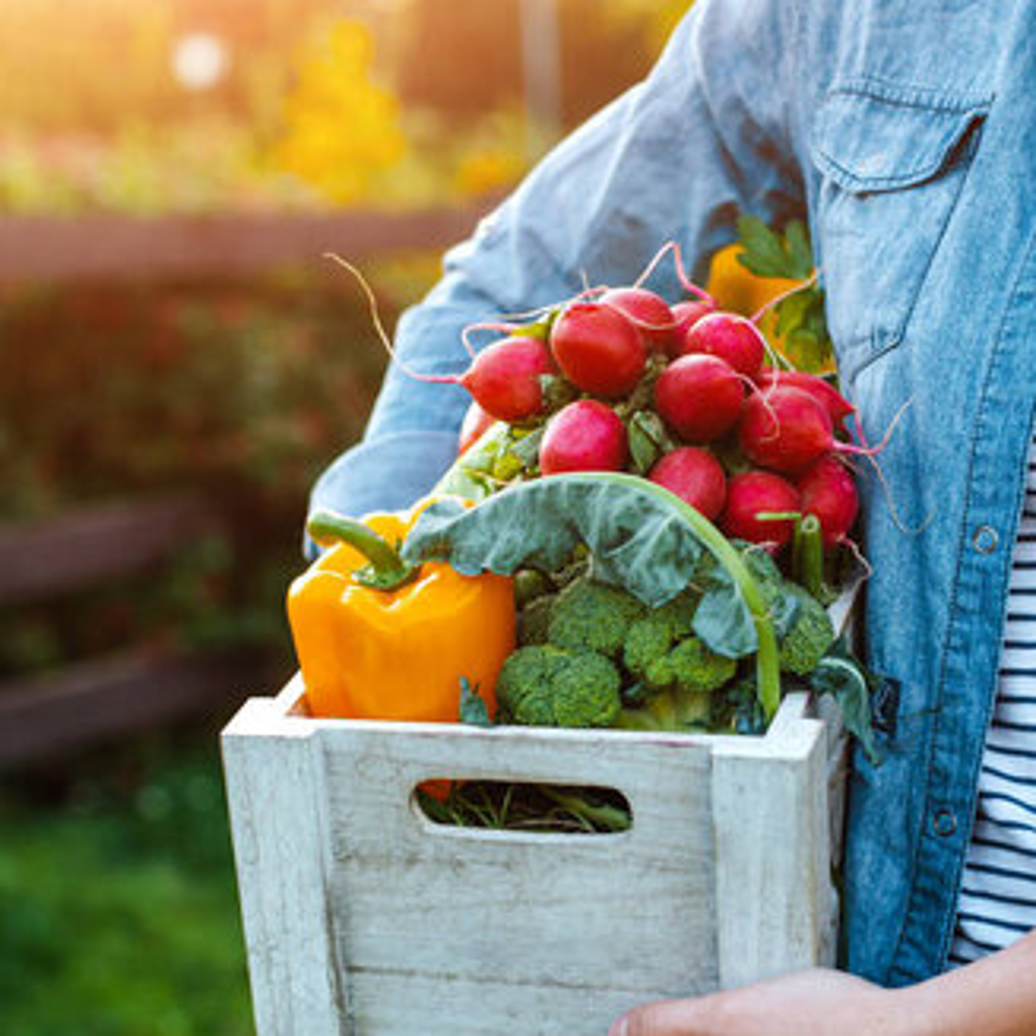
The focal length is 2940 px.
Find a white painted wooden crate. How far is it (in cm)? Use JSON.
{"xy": [521, 904], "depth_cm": 124.5}
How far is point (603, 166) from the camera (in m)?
1.427
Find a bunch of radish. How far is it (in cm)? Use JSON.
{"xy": [666, 410], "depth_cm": 132.2}
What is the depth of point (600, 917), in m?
1.238
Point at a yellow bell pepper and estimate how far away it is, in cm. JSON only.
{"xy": [394, 625], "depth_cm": 123.9}
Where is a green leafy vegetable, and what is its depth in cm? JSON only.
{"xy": [619, 552], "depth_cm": 124.2}
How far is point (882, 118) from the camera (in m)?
1.321
